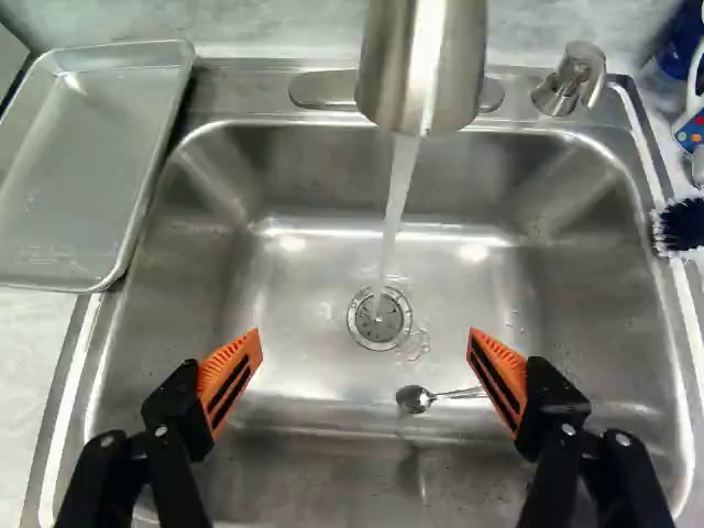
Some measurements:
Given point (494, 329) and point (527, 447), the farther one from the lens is point (494, 329).
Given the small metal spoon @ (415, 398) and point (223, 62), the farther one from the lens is the small metal spoon @ (415, 398).
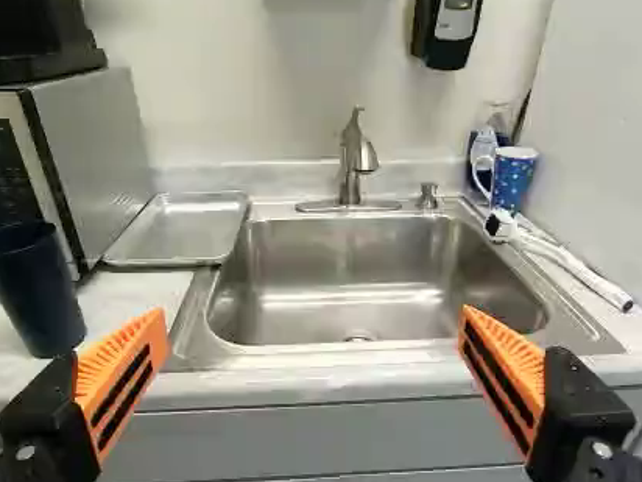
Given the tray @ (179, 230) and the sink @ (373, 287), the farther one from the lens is the sink.
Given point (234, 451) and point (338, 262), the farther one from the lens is point (338, 262).
